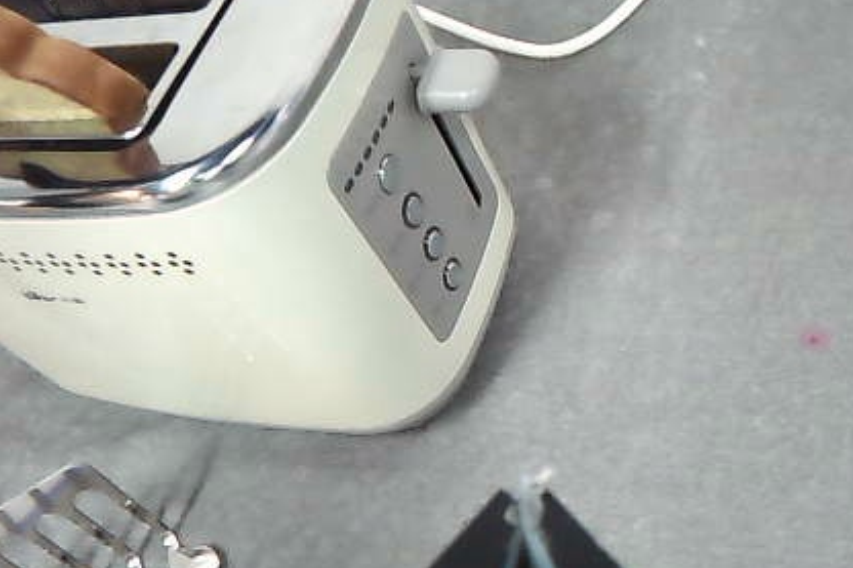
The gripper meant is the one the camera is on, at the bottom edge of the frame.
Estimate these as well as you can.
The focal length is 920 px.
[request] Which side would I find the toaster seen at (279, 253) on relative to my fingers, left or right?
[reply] left
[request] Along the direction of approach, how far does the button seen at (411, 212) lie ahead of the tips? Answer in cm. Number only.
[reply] 24.0
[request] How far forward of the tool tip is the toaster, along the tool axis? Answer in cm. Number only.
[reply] 19.4
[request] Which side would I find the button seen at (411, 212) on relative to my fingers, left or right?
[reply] left
